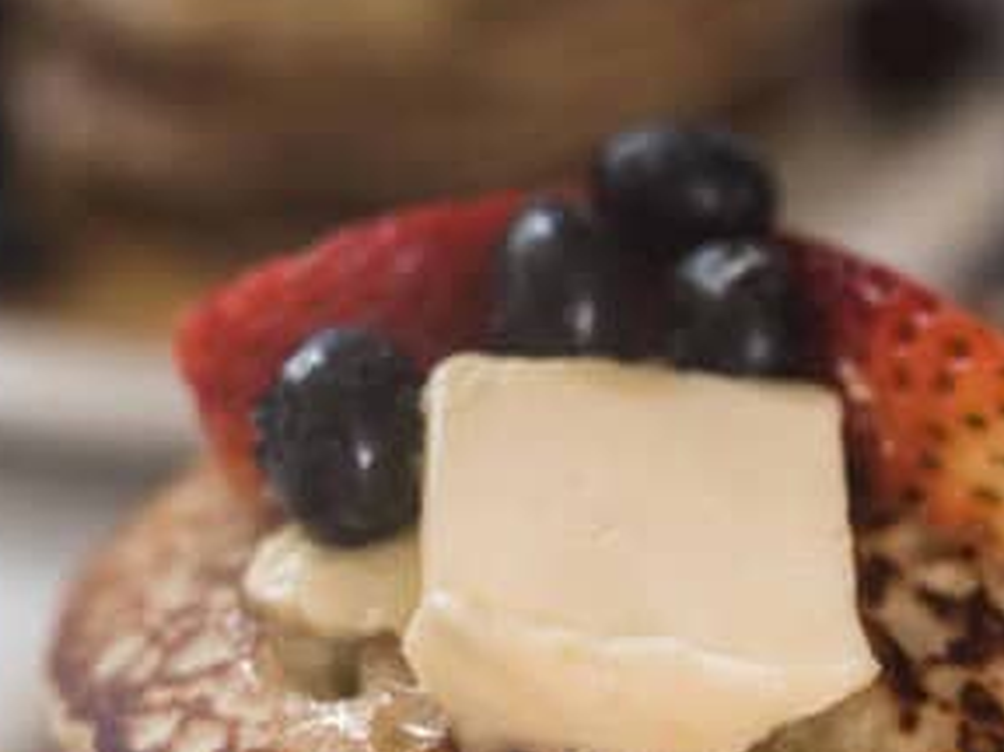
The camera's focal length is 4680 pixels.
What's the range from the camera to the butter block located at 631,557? approximately 15in
